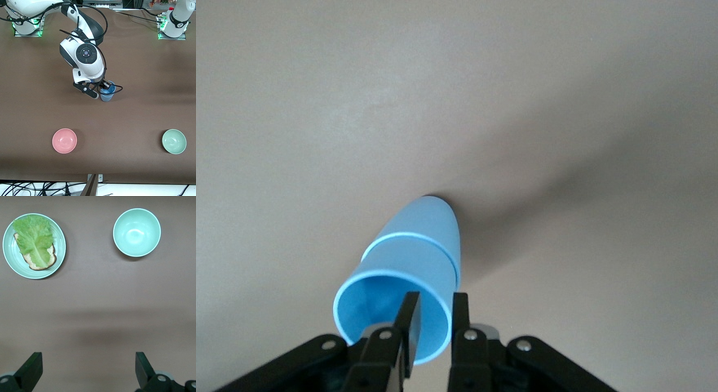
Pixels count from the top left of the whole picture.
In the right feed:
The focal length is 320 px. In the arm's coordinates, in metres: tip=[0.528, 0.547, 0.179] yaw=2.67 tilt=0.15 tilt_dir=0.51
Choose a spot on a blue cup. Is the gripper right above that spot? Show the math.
Blue cup: pixel (416, 254)
Where the gripper would land: (448, 267)
Gap right in the image ≈ -0.016 m
Gap up in the image ≈ 0.020 m
Image right, in the arm's axes = (cos(yaw), sin(yaw)) = (cos(2.67), sin(2.67)) = (-0.891, 0.454)
Image up, in the arm's axes = (-sin(yaw), cos(yaw)) = (-0.454, -0.891)
Move = gap right × image right + gap up × image up = -0.016 × (-0.891, 0.454) + 0.020 × (-0.454, -0.891) = (0.005, -0.025) m
Goal = tip + move = (0.528, 0.547) + (0.005, -0.025) = (0.533, 0.522) m
Distance to move = √(0.005² + (-0.025)²) = 0.025 m
Lined up (within 0.02 m)? 0.025 ≥ 0.02, so no
